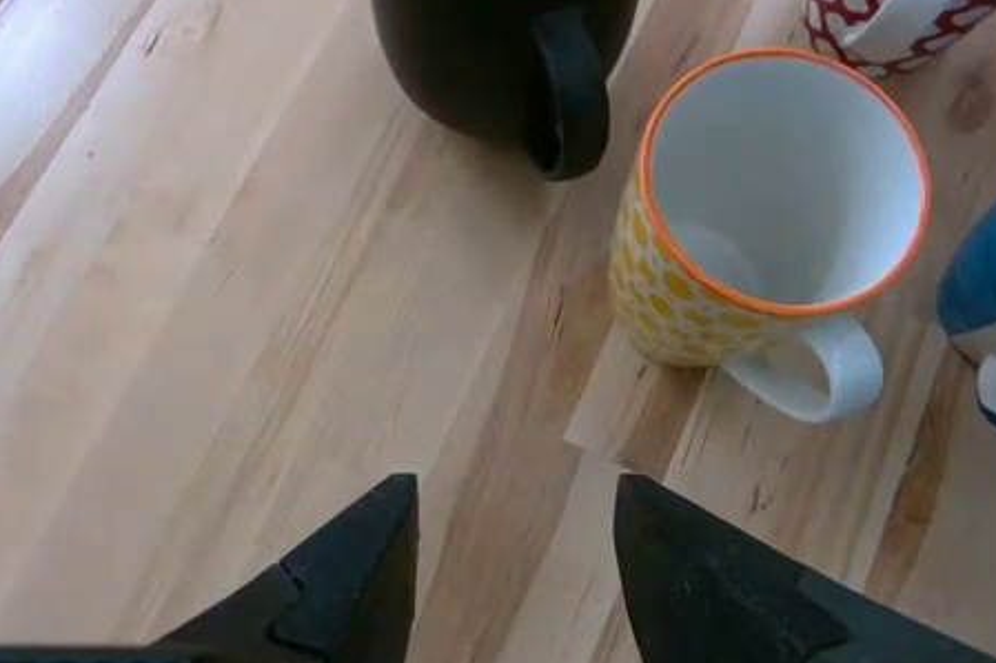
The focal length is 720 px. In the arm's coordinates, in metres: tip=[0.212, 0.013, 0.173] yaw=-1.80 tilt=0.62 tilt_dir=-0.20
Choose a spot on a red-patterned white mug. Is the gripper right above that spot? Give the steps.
Red-patterned white mug: at (883, 21)
Going straight down, the gripper lands at: (501, 553)
Gap right in the picture ≈ 0.143 m
Gap up in the picture ≈ 0.185 m
Picture right, in the arm's axes = (cos(yaw), sin(yaw)) = (cos(-1.80), sin(-1.80)) = (-0.227, -0.974)
Picture up, in the arm's axes = (-sin(yaw), cos(yaw)) = (0.974, -0.227)
Move = gap right * picture right + gap up * picture up = 0.143 * (-0.227, -0.974) + 0.185 * (0.974, -0.227) = (0.148, -0.181) m
Goal = tip + move = (0.212, 0.013) + (0.148, -0.181) = (0.360, -0.168) m
Length of the move = sqrt(0.148^2 + (-0.181)^2) = 0.234 m
Lined up (within 0.02 m)? 0.234 >= 0.02, so no
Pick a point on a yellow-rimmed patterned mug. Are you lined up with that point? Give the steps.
Yellow-rimmed patterned mug: at (775, 209)
Going straight down, the gripper lands at: (501, 553)
Gap right in the picture ≈ 0.106 m
Gap up in the picture ≈ 0.124 m
Picture right, in the arm's axes = (cos(yaw), sin(yaw)) = (cos(-1.80), sin(-1.80)) = (-0.227, -0.974)
Picture up, in the arm's axes = (-sin(yaw), cos(yaw)) = (0.974, -0.227)
Move = gap right * picture right + gap up * picture up = 0.106 * (-0.227, -0.974) + 0.124 * (0.974, -0.227) = (0.097, -0.131) m
Goal = tip + move = (0.212, 0.013) + (0.097, -0.131) = (0.309, -0.118) m
Length of the move = sqrt(0.097^2 + (-0.131)^2) = 0.163 m
Lined up (within 0.02 m)? 0.163 >= 0.02, so no
